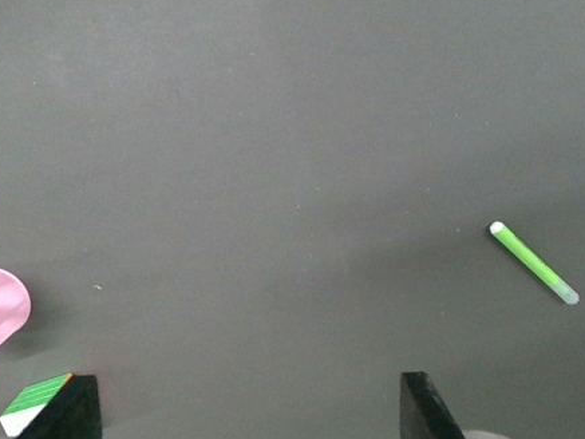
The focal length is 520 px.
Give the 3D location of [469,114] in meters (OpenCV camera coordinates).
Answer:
(0.182, -0.108, 0.535)

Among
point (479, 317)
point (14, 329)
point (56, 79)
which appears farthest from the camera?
point (479, 317)

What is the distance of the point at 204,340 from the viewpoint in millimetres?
590

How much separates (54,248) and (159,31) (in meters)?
0.26

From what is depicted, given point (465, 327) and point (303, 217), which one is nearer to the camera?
point (303, 217)

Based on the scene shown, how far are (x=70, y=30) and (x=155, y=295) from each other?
0.29 meters

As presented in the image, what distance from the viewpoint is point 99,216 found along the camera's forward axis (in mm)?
552

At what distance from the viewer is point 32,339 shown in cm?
58.5

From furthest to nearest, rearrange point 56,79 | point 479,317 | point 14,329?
point 479,317
point 14,329
point 56,79

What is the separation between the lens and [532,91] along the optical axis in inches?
20.87

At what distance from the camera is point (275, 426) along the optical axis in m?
0.62

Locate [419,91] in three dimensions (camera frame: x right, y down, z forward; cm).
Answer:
(12.9, -13.0, 52.8)

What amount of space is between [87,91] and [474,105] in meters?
0.40

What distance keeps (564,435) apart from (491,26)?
1.595ft

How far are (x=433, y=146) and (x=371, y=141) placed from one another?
65 mm

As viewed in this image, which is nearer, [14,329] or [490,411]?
[14,329]

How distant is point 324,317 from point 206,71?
0.29m

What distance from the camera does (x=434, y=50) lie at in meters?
0.52

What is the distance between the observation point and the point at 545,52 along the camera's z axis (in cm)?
52.1

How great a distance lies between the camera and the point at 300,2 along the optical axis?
1.651 ft

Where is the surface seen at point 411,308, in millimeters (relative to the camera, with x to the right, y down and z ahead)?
(134, 100, 586)

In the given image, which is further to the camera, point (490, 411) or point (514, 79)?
point (490, 411)

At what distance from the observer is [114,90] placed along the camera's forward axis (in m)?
0.52
